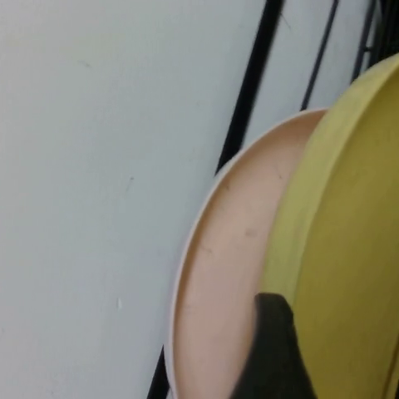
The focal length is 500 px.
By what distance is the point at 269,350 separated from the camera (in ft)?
0.283

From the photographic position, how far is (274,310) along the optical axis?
0.332ft

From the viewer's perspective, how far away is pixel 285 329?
93 mm

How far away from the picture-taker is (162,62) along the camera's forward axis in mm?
283

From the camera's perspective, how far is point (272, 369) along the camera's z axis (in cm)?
8.1

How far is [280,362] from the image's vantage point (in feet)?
0.271

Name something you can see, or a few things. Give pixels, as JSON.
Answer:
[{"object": "pink plate", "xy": [217, 275]}]

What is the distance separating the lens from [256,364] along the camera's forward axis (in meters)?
0.082
